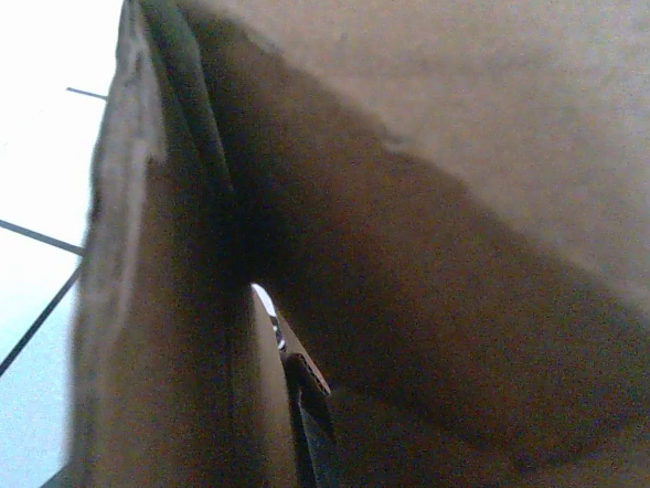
**What's the range from the camera to the spot at pixel [51, 213] in cm?**
21.9

**Is it the case that the spot at pixel [72, 212] is closer to the camera than the spot at pixel [55, 370]? Answer yes or no.**
No.

**So how far away from us is the spot at pixel [11, 470] in this picture in cm?**
15.3

**For this image, determine the depth of the spot at pixel [12, 134]. I need it in cm.**
25.3

**I'd like the distance from the camera to the spot at pixel [7, 395]. I need it in cm.**
16.8

**Find out if the spot at pixel [23, 151] is farther than 43 cm from the camera
Answer yes or no.**
No.

